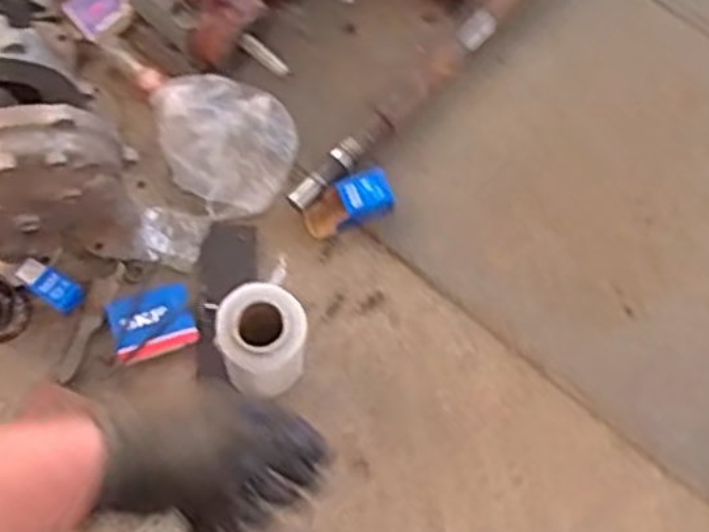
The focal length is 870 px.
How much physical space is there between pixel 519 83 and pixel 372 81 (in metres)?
0.286

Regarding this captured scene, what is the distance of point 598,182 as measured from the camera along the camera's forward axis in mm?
1634

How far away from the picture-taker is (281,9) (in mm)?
1735

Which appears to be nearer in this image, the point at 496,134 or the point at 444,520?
the point at 444,520

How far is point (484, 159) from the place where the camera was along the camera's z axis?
165.0cm

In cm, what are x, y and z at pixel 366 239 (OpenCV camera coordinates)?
(2.2, -4.9, 158.3)

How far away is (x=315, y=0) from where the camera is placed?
171.4cm

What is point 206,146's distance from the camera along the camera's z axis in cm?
161.0

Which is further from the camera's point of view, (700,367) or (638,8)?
(638,8)

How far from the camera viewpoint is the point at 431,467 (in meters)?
1.476

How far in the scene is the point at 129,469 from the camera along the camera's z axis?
0.529 meters

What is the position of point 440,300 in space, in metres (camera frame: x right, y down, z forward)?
(0.156, 0.062, 1.564)

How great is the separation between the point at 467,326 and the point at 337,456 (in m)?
0.322

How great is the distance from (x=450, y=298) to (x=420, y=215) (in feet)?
0.548

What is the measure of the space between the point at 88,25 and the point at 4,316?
2.005 feet

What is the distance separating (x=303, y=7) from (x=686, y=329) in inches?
37.41

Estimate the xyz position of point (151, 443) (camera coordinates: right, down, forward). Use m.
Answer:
(-0.123, 0.108, 0.532)

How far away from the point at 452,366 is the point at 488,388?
0.072m

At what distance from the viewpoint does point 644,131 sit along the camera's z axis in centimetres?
165.6

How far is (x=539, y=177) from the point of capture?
1.645m
